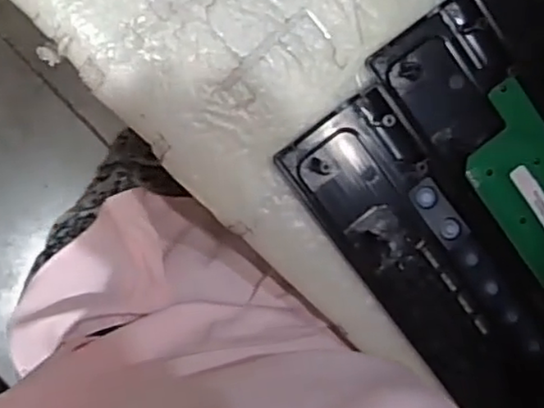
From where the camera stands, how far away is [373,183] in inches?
13.88

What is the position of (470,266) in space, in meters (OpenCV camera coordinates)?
(0.112, 0.035, 0.359)

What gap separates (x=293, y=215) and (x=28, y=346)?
19.8 centimetres

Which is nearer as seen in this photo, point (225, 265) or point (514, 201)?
point (514, 201)

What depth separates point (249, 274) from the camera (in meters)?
0.41

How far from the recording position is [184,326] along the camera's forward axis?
0.35 m

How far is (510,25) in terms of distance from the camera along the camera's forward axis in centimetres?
34.2

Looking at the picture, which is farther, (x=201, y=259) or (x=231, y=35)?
(x=201, y=259)

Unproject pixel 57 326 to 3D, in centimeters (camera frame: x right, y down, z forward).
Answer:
(-13.1, 7.5, 42.6)

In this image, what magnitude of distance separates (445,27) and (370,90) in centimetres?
5.6

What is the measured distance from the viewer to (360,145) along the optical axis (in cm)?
34.9

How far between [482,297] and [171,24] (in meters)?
0.23

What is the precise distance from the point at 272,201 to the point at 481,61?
0.449 ft

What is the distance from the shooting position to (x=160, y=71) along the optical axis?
34.2cm

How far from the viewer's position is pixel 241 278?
409 mm

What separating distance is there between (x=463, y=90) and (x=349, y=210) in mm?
91

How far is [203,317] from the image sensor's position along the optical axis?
35.7 centimetres

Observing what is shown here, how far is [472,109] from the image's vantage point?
0.35 m

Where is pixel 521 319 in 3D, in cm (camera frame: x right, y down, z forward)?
(14.4, 6.7, 36.7)

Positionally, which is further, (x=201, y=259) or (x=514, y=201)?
(x=201, y=259)

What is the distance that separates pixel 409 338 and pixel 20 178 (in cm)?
91.0
